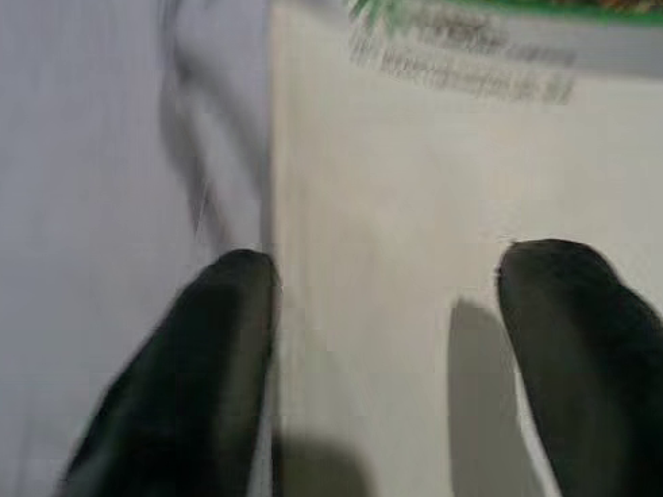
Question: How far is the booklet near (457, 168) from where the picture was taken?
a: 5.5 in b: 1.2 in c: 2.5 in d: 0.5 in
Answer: a

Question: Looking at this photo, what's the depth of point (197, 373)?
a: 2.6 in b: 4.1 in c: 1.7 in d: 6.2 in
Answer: a

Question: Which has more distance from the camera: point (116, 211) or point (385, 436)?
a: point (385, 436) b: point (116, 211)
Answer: b

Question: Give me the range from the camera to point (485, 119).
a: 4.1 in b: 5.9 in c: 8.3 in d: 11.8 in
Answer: b

